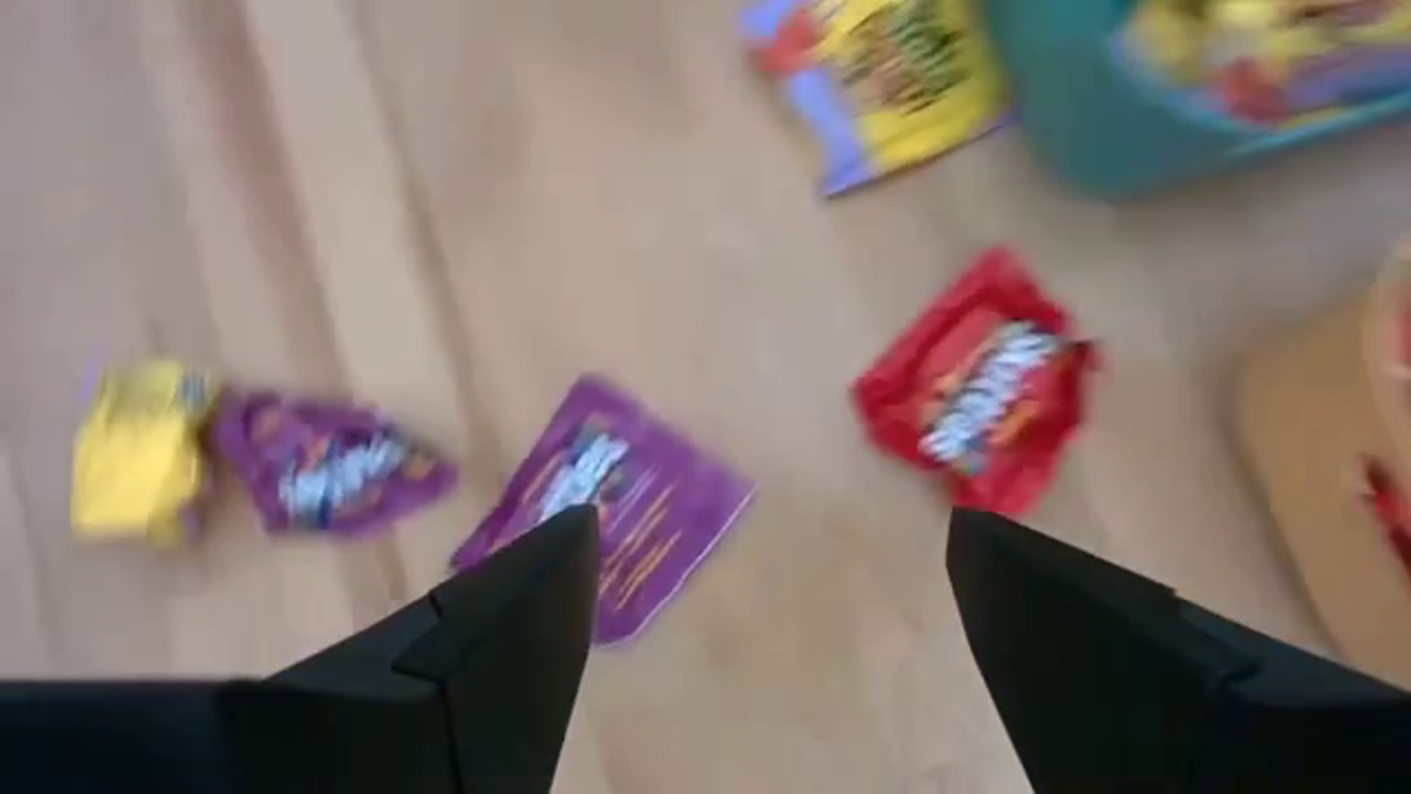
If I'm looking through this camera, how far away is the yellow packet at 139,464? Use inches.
9.4 inches.
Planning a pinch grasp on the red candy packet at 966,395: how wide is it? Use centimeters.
6.4 centimeters.
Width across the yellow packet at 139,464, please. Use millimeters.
43 millimeters.
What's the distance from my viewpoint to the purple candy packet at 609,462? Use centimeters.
24.8 centimeters.
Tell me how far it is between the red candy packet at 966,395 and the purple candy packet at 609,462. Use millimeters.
122 millimeters.
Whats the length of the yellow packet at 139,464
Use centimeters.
6.1 centimeters.
